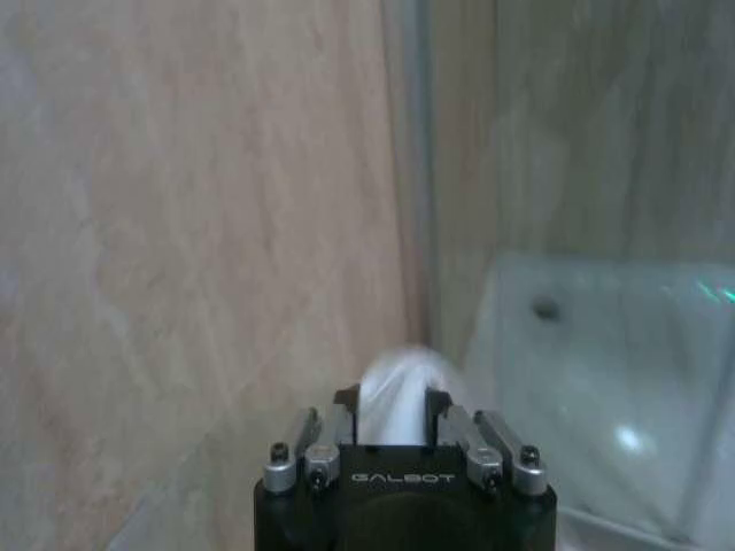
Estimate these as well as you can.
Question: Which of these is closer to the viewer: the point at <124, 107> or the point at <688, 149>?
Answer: The point at <124, 107>.

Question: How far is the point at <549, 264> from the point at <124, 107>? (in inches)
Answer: 54.4 inches.

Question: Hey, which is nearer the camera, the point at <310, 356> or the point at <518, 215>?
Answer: The point at <310, 356>.

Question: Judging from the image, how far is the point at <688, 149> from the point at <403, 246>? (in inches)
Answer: 41.1 inches.

